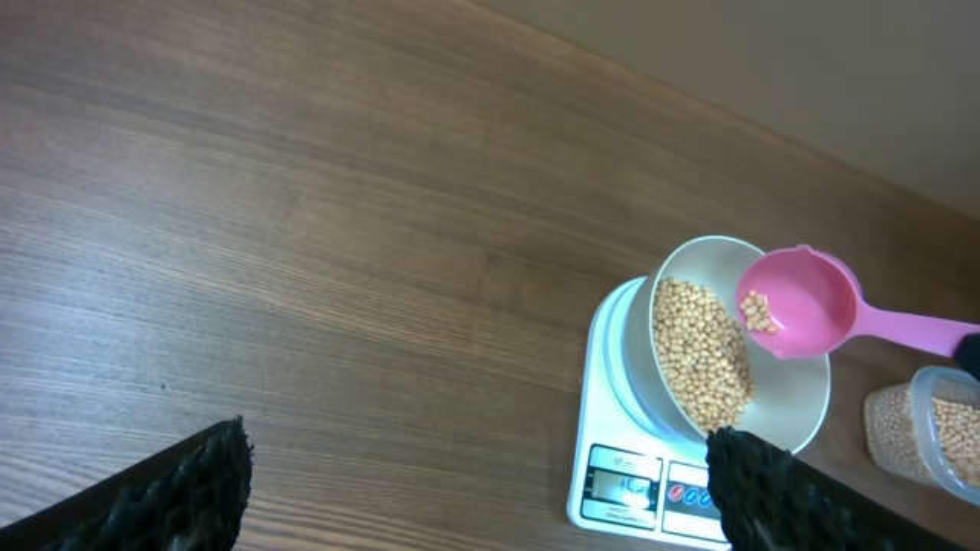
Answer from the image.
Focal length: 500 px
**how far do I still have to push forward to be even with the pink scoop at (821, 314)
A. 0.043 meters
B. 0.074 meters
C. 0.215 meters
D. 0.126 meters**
C. 0.215 meters

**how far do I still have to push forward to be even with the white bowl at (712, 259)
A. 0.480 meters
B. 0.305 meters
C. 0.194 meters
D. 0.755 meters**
B. 0.305 meters

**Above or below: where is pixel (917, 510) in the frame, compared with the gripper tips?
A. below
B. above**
A. below

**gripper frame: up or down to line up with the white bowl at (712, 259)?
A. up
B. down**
B. down

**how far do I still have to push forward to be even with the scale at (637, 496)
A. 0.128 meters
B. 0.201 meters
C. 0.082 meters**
B. 0.201 meters

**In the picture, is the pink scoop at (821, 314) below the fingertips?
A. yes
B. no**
B. no

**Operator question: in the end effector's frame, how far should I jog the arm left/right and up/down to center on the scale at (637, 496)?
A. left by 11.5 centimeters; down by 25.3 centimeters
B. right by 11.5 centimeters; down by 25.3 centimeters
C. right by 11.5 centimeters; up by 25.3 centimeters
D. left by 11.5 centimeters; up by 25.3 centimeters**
B. right by 11.5 centimeters; down by 25.3 centimeters

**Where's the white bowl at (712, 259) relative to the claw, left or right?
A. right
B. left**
A. right

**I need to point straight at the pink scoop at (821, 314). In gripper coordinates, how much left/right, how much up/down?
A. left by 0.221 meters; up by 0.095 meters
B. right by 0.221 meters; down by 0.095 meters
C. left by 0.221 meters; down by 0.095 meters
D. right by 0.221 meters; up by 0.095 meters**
B. right by 0.221 meters; down by 0.095 meters

